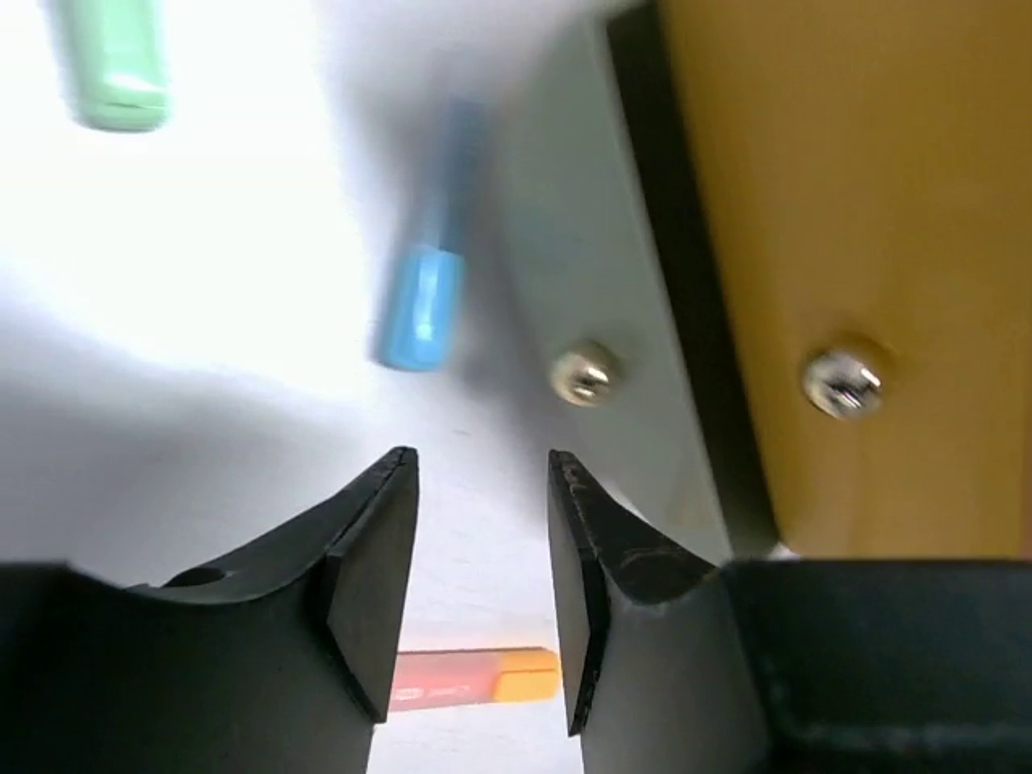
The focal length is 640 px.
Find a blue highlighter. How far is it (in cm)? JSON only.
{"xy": [421, 315], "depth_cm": 23.0}
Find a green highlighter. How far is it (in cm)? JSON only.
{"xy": [113, 36], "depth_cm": 16.2}
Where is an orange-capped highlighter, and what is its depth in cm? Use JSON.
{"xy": [442, 678], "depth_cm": 27.8}
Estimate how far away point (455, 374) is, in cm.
26.1
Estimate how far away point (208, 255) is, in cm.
19.8
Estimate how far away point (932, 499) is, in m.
0.185
